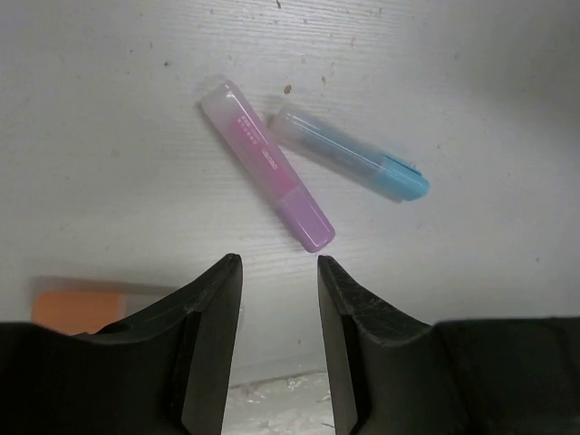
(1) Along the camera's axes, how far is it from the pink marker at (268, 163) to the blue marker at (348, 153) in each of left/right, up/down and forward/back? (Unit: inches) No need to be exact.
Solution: right by 2, up by 0, forward by 1
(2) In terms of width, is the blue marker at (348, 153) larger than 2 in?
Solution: no
